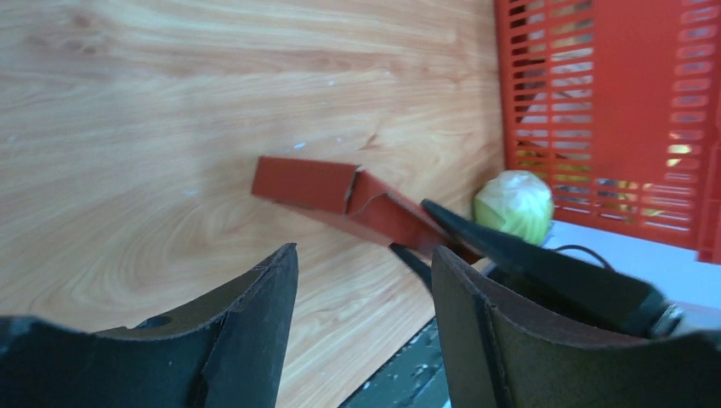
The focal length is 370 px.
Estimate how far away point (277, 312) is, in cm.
11.4
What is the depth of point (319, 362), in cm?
27.7
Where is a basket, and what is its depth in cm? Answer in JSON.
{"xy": [611, 72], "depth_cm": 39.7}
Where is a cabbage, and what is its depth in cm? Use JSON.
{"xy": [514, 201], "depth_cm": 41.1}
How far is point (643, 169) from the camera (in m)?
0.411
